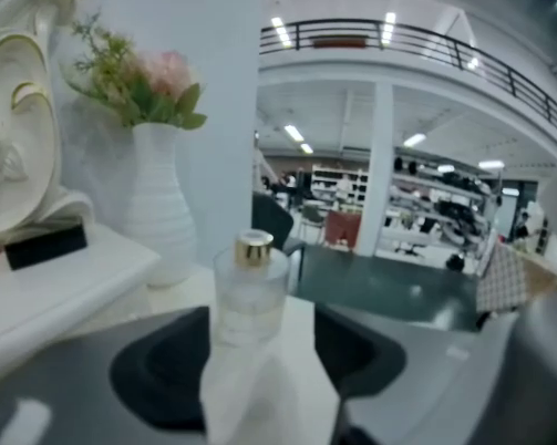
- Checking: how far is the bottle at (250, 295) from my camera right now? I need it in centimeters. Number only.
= 11.2
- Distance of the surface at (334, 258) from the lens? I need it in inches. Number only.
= 88.4
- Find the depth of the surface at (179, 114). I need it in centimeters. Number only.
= 16.0
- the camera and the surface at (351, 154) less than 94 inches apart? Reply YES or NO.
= NO
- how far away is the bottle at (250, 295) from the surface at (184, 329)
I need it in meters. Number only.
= 0.058
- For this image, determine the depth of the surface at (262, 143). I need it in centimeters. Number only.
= 433.0
